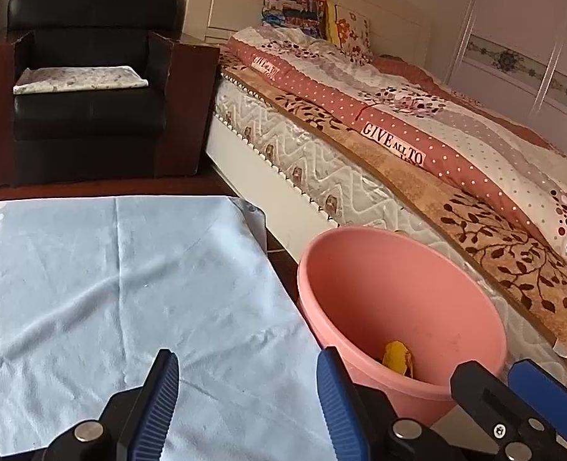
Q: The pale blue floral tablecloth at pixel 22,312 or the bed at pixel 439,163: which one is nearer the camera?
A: The pale blue floral tablecloth.
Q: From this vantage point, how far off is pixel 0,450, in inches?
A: About 6.1in.
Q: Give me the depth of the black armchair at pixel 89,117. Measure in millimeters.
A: About 1141mm.
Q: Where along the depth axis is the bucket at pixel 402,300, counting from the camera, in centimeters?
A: About 45.5cm.
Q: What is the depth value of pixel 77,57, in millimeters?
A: About 1358mm.
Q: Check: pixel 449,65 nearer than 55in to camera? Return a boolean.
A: False
